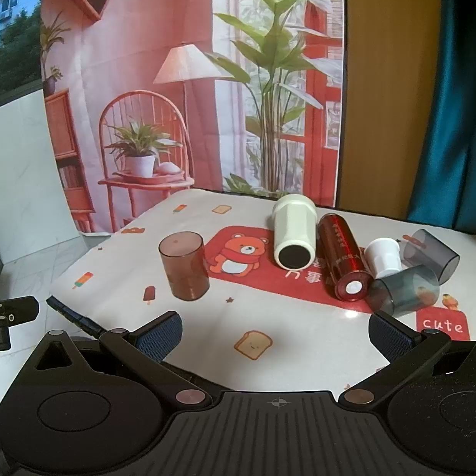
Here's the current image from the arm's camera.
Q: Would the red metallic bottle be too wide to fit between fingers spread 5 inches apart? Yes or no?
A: No
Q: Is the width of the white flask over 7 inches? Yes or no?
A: No
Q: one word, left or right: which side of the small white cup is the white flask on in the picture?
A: Left
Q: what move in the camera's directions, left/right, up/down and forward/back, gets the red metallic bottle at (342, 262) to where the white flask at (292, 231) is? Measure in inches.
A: 2.8 inches left, 1.9 inches up, 1.8 inches forward
